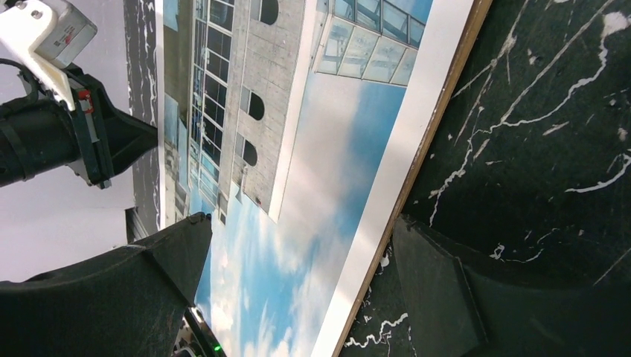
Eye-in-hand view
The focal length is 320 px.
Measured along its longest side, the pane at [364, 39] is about twenty-one millimetres.
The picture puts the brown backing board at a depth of one hundred sixteen millimetres.
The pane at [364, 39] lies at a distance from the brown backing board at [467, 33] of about forty-six millimetres.
